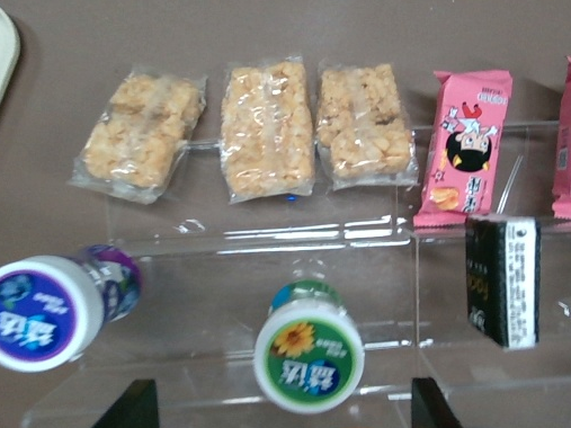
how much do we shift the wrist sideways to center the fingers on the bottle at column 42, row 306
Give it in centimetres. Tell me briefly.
My estimate is 12.1 cm to the left.
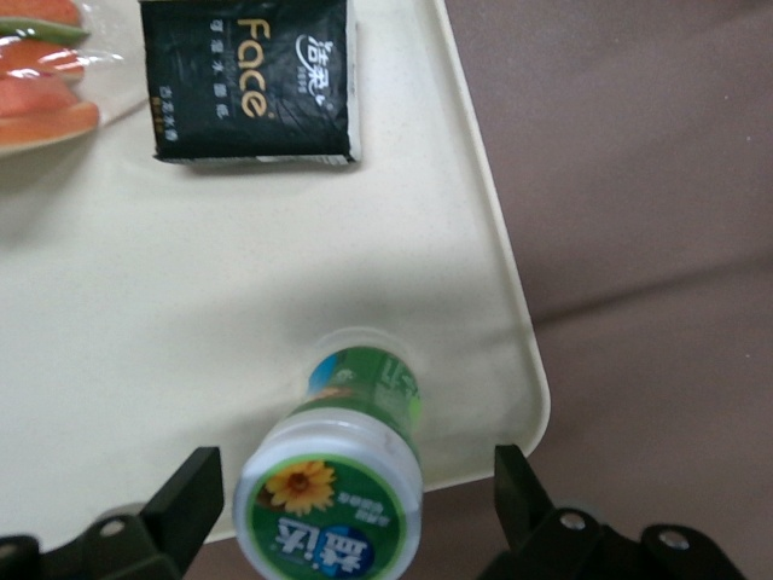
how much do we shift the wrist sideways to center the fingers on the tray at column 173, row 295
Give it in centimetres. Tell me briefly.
My estimate is 8.8 cm to the left.
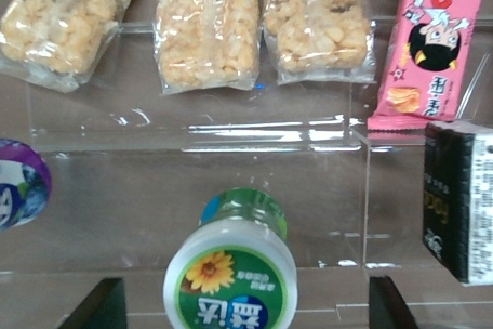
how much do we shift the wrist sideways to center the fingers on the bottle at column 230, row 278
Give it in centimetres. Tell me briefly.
My estimate is 0.9 cm to the left.
